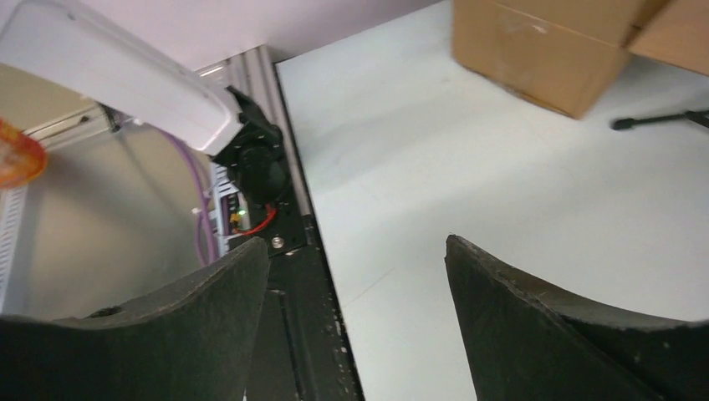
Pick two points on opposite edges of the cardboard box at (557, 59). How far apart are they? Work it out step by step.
Physical size ≈ 21.3 cm
Edges: (456, 59), (629, 59)
Apparent size = 629 - 456 = 173 px
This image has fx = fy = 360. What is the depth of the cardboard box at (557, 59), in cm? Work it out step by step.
Depth = focal length · physical size / apparent size = 360 · 21.3 / 173 = 44.3 cm
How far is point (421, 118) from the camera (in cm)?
50.8
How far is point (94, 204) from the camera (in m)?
0.566
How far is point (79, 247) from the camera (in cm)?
53.2
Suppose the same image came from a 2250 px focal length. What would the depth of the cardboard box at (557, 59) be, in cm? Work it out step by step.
Depth = focal length · physical size / apparent size = 2250 · 21.3 / 173 = 277.0 cm
